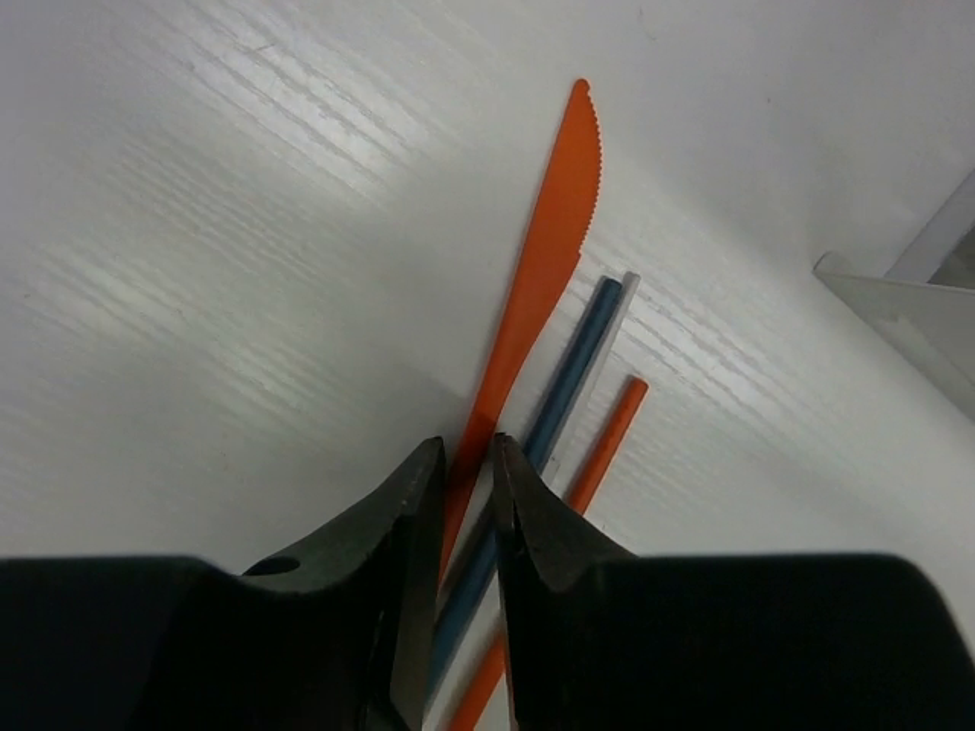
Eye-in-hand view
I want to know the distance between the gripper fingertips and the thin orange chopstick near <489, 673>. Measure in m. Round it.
0.07 m

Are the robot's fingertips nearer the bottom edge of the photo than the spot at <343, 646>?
nope

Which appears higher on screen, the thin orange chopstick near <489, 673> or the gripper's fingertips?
the gripper's fingertips

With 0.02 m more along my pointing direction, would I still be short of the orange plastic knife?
yep

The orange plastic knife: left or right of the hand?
right

